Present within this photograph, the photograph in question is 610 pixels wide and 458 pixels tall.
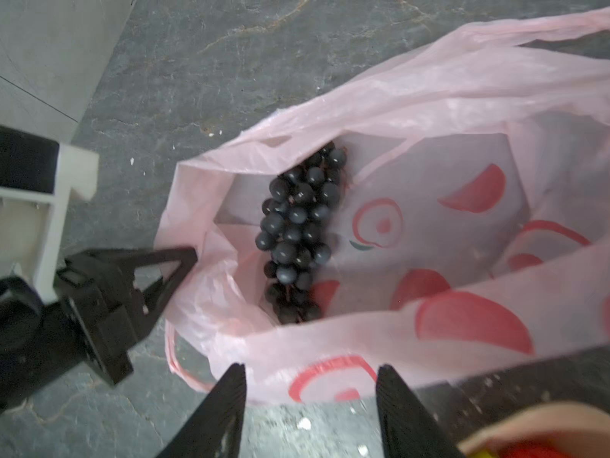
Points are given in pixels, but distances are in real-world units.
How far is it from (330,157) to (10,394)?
0.253 m

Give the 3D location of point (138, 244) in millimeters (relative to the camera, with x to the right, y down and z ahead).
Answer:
(-210, 18, 333)

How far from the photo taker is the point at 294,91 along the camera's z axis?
313 millimetres

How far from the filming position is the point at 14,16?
401 millimetres

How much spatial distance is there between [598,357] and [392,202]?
18.3 centimetres

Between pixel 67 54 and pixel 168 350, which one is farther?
pixel 67 54

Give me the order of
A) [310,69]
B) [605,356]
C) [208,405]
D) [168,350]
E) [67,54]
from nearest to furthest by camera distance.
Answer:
[208,405], [605,356], [168,350], [310,69], [67,54]

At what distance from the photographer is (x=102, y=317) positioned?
163 mm

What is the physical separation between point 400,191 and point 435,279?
0.083 m

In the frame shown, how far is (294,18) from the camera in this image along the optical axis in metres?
0.340

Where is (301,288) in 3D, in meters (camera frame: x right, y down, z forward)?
(-0.003, 0.050, 0.232)

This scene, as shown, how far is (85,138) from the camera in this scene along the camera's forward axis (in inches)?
16.31

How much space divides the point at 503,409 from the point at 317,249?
18.4 centimetres

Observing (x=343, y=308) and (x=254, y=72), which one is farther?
(x=254, y=72)

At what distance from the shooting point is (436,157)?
0.803 ft

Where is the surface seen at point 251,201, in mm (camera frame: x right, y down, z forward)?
(-61, -29, 296)

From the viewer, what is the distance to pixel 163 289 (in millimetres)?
221

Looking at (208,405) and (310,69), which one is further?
(310,69)

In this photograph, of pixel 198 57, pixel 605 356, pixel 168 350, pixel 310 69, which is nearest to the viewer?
pixel 605 356

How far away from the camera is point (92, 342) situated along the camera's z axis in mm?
159

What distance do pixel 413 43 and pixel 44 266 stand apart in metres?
0.366

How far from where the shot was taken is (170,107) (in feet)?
1.220

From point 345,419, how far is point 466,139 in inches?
10.31
